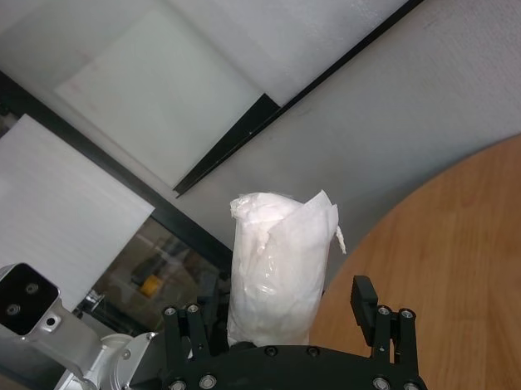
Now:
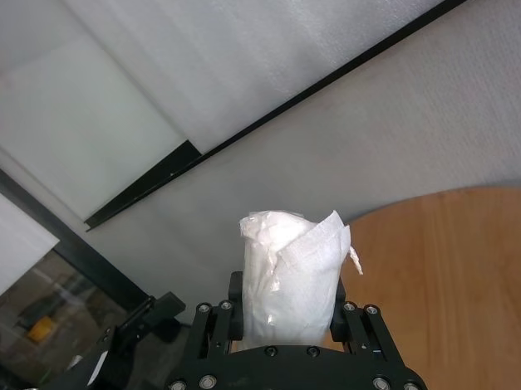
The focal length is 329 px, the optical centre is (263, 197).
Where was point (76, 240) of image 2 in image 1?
[168, 206]
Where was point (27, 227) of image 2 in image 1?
[127, 198]
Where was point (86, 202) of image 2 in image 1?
[173, 171]
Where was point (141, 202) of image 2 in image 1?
[223, 165]
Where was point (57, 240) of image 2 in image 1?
[153, 207]
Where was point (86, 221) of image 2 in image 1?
[175, 189]
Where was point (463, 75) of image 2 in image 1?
out of view
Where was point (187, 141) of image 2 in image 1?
[264, 95]
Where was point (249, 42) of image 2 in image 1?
out of view
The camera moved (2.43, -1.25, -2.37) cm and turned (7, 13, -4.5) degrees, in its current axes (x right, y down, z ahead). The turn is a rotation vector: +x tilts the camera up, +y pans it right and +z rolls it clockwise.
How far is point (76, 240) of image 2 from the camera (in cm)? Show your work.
Same point in image 1: (168, 206)
Lens distortion: small
Without the rotation = (168, 206) rotated by (-7, -13, 4.5) degrees = (76, 238)
Parallax in y = 238 - 240 = -2 px, too small to triangulate
Estimated depth ~ 205.6 cm
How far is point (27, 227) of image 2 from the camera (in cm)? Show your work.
Same point in image 1: (127, 198)
Lens distortion: small
Without the rotation = (127, 198) rotated by (-7, -13, 4.5) degrees = (26, 226)
Parallax in x = 26 - 27 = -1 px, too small to triangulate
Estimated depth ~ 192.8 cm
